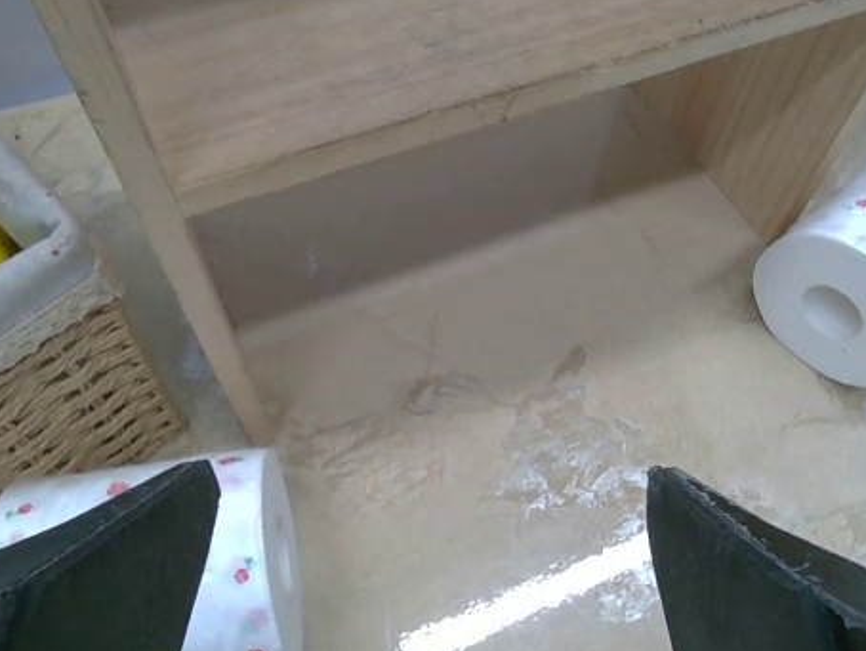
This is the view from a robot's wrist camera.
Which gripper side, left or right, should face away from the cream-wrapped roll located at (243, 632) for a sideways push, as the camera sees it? Right
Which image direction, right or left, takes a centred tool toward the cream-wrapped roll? Left
